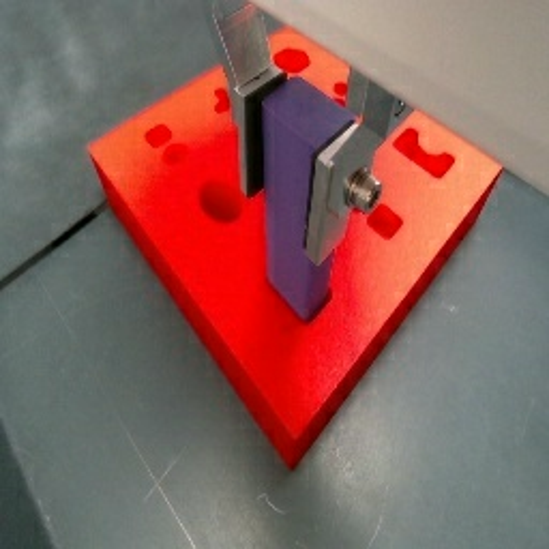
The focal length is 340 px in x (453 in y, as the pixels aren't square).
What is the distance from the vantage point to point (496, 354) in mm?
231

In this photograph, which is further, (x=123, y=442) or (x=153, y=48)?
(x=153, y=48)

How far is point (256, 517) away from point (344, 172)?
154 millimetres

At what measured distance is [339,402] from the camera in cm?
20.5

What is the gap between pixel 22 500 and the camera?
0.186m

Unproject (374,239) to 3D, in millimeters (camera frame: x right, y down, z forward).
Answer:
(68, -18, 214)

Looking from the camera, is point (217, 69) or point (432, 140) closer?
point (432, 140)

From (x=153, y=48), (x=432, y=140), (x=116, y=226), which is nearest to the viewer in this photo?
(x=432, y=140)

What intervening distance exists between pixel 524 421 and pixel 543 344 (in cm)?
5.2

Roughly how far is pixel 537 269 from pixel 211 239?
0.255 m

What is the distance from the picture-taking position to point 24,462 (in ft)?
0.663

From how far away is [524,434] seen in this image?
0.207 metres

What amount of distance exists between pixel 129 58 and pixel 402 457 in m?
0.327

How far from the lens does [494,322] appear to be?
0.243m

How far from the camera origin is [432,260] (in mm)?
208

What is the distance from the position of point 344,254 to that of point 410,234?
4.6 centimetres

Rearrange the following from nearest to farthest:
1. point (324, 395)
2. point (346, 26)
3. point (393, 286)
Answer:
point (346, 26) → point (324, 395) → point (393, 286)

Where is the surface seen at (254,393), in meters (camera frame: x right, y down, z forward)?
(-0.007, 0.047, 0.181)

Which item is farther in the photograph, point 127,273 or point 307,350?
point 127,273

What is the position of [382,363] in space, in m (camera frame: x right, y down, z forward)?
(0.079, 0.044, 0.229)

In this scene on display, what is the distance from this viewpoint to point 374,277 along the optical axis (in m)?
0.200

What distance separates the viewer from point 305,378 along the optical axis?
172mm

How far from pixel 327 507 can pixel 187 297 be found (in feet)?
0.402
